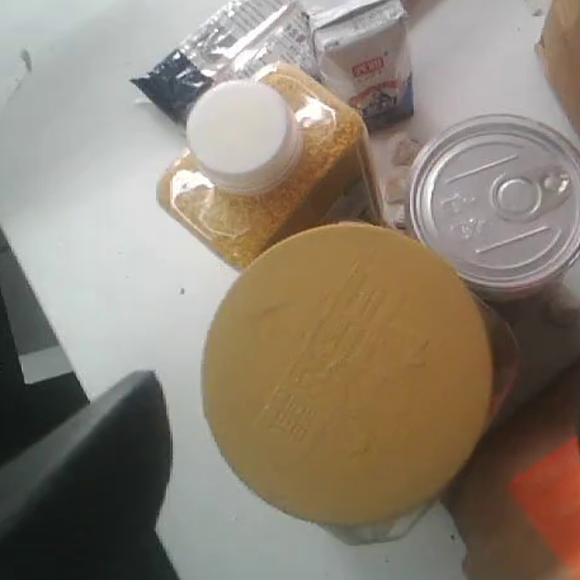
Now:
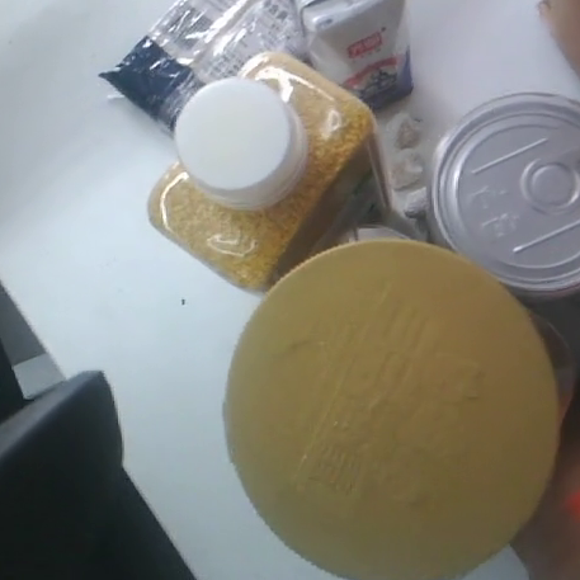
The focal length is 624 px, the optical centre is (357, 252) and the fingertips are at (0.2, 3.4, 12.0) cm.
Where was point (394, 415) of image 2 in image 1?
[348, 375]
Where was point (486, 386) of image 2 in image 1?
[431, 355]
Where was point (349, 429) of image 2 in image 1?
[308, 385]
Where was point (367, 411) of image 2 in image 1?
[325, 371]
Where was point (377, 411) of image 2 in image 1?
[334, 371]
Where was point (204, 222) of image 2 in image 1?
[206, 205]
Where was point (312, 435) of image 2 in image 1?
[275, 389]
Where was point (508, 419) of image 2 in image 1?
[447, 385]
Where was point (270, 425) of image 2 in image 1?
[240, 378]
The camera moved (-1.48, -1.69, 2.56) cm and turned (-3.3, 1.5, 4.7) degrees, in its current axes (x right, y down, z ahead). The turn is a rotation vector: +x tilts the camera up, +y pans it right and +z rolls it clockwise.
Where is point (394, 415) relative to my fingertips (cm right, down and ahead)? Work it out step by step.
Match in image 1: (348, 375)
Lens distortion: small
Corrected for the turn = (348, 375) rotated by (3.3, -1.5, -4.7) degrees = (340, 339)
Shift in y = 339 - 415 = -76 px
Pixels from centre = 339 - 252 = 87 px
Depth = (focal length · move down - pixels from centre · move ahead) / shift = (624 · (-1.69) - 87 · 2.56) / (-76) = (-1054.56 - 222.72) / (-76) = -1277.28 / (-76) = 16.8 cm
Right of the camera = (x - centre x) · depth / focal length = (394 - 357) · 16.8 / 624 = 1.0 cm
Down from the camera = (y - centre y) · depth / focal length = (415 - 252) · 16.8 / 624 = 4.4 cm
From the fingertips = (right, down, depth) - fingertips = (1.0, 4.4, 16.8) - (0.2, 3.4, 12.0) = (0.8, 1.0, 4.8) cm
Between the fingers? no
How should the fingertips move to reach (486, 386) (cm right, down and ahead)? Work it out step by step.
Match in image 1: (431, 355)
Lens distortion: small
Corrected for the turn = (431, 355) rotated by (3.3, -1.5, -4.7) degrees = (421, 313)
Shift in y = 313 - 386 = -73 px
Pixels from centre = 313 - 252 = 61 px
Depth = (focal length · move down - pixels from centre · move ahead) / shift = (624 · (-1.69) - 61 · 2.56) / (-73) = (-1054.56 - 156.16) / (-73) = -1210.72 / (-73) = 16.6 cm
Right of the camera = (x - centre x) · depth / focal length = (486 - 357) · 16.6 / 624 = 3.4 cm
Down from the camera = (y - centre y) · depth / focal length = (386 - 252) · 16.6 / 624 = 3.6 cm
From the fingertips = (right, down, depth) - fingertips = (3.4, 3.6, 16.6) - (0.2, 3.4, 12.0) = (3.2, 0.2, 4.6) cm
Between the fingers? no
